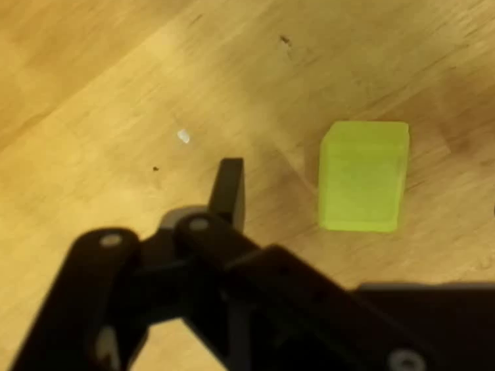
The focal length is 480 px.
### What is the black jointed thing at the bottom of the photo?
A robot gripper

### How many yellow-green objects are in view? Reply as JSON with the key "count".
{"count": 1}

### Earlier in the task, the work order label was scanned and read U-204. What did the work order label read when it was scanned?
The work order label read U-204.

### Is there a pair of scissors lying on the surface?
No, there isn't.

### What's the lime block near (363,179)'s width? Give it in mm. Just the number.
29

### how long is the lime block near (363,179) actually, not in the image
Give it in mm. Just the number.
42

